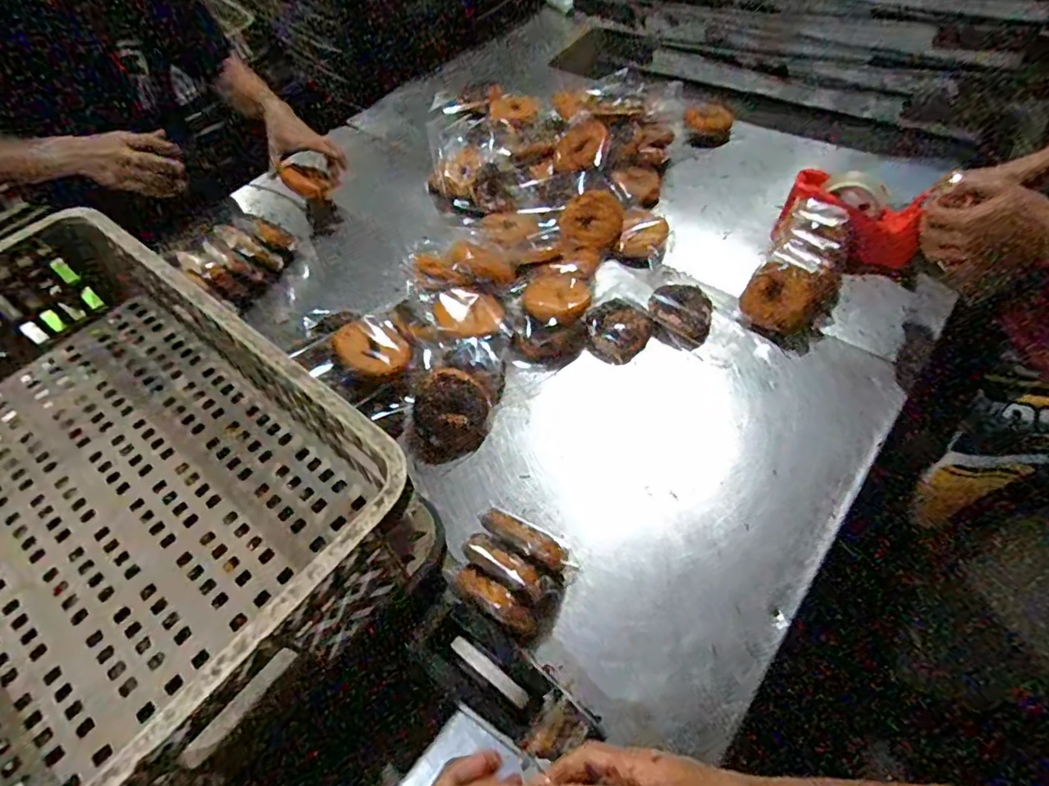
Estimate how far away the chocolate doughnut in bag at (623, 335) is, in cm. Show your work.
Edges: (586, 330), (653, 330)
Real size ≈ 9.8 cm
Size in pixels = 653 − 586 = 67 px
Focal length ≈ 570 px
Distance = focal length × real size / size in pixels = 570 × 9.8 / 67 = 83.4 cm
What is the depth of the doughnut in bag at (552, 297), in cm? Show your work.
Edges: (521, 297), (592, 297)
Real size ≈ 10.3 cm
Size in pixels = 592 − 521 = 71 px
Distance = focal length × real size / size in pixels = 570 × 10.3 / 71 = 82.7 cm
